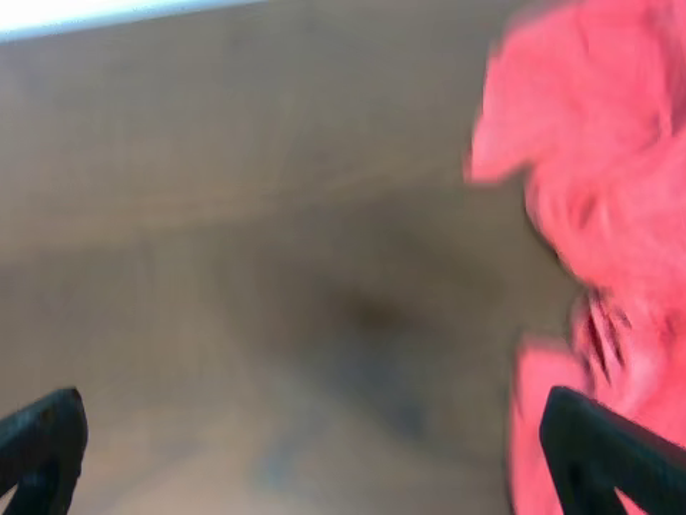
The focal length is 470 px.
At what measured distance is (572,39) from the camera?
0.51m

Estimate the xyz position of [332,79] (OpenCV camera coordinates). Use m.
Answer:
(-0.012, -0.189, 0.492)

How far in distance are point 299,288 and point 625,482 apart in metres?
0.30

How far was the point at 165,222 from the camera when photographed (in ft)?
1.30

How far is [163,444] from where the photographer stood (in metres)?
0.30

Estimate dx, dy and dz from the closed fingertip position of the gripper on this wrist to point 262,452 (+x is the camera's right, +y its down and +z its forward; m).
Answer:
(-0.047, 0.094, 0.208)

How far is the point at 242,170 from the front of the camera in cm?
42.7

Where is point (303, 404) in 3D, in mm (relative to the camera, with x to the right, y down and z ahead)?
(-28, 101, 319)

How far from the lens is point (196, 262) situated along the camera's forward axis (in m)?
0.38

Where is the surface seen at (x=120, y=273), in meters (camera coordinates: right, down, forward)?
(-0.184, 0.014, 0.371)

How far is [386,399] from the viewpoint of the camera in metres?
0.32

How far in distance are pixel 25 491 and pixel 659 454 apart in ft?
0.34

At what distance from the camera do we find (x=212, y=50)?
519 millimetres

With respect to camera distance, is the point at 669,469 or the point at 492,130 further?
the point at 492,130

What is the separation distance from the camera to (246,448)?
0.30m

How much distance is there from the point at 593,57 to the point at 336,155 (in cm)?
29.1

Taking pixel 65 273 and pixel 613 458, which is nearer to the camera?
pixel 613 458

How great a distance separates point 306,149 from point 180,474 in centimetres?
29.3

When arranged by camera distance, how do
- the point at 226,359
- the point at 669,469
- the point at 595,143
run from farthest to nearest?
the point at 595,143 → the point at 226,359 → the point at 669,469

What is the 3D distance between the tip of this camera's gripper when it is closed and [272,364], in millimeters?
247

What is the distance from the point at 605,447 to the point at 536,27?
0.55 m

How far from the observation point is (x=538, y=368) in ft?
1.06

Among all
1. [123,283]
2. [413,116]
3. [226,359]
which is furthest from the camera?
[413,116]

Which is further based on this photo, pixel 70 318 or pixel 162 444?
pixel 70 318

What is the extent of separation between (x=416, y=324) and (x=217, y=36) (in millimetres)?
412

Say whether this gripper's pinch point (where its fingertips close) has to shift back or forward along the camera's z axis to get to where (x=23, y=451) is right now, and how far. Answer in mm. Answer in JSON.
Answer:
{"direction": "back", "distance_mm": 23}

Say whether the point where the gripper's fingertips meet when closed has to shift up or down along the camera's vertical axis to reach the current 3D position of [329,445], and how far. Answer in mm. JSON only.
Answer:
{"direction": "down", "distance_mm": 90}
